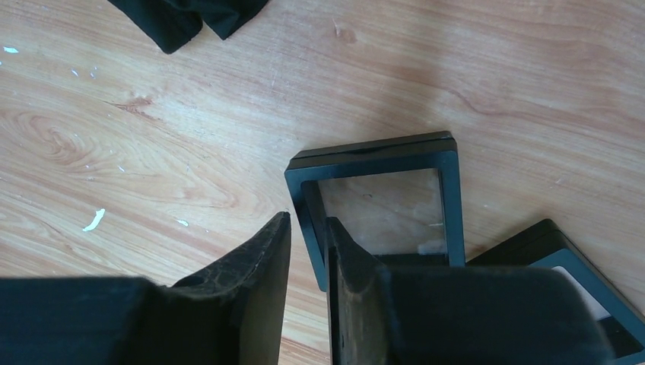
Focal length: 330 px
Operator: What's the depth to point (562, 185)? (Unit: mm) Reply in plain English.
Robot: The camera is separated from point (562, 185) by 131mm.
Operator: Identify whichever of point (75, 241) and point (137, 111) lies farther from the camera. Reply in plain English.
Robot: Measured from the camera, the farther of point (75, 241) and point (137, 111) is point (75, 241).
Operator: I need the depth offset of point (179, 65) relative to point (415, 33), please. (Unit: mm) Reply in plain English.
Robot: From the viewpoint, point (179, 65) is farther than point (415, 33) by approximately 29mm.
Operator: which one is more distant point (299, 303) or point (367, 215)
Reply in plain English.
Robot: When point (299, 303) and point (367, 215) are compared by camera distance, the farther is point (299, 303).
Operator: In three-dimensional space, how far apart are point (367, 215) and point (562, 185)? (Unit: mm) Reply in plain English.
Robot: distance from point (367, 215) to point (562, 185) is roughly 82mm
